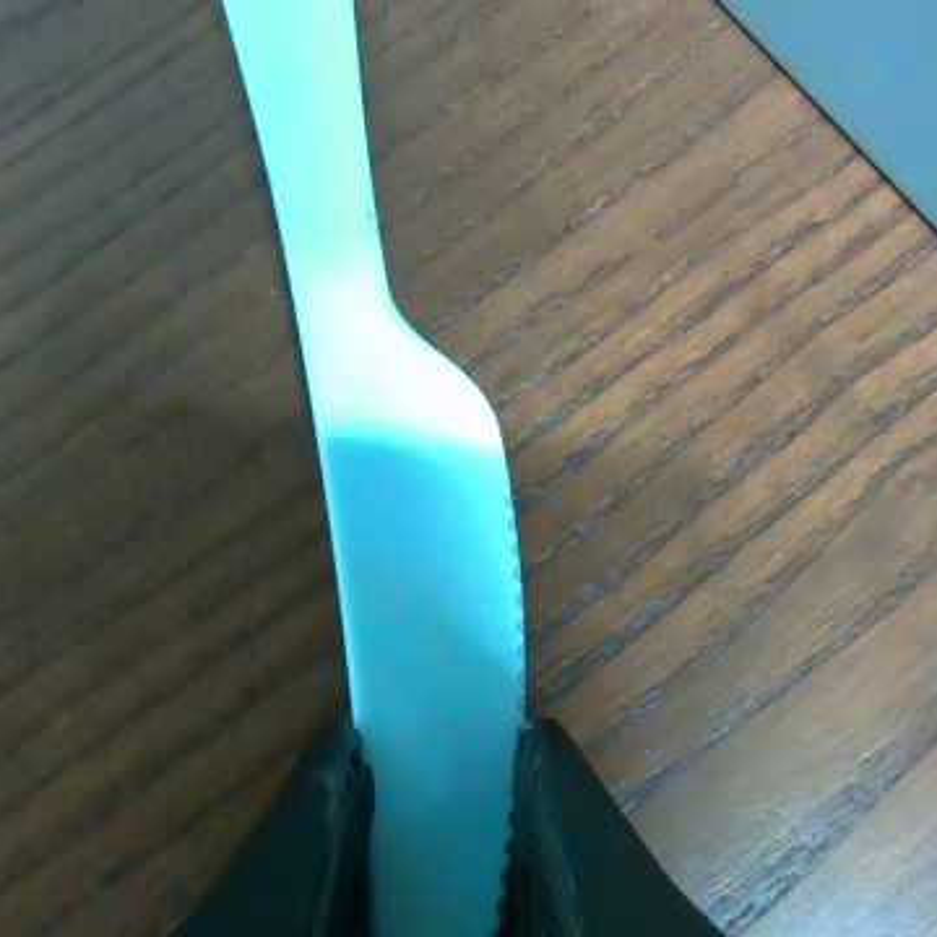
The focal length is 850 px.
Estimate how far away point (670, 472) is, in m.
0.107
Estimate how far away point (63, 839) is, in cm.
9.9
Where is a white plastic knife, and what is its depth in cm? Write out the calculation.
Pixel: (417, 485)
Edge pixels: (322, 473), (500, 445)
Apparent span = √((500 - 322)² + (473 - 445)²) = 180 px
Actual span ≈ 2.2 cm
Depth = focal length · actual span / apparent span = 850 · 2.2 / 180 = 10.4 cm
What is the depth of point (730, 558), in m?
0.105
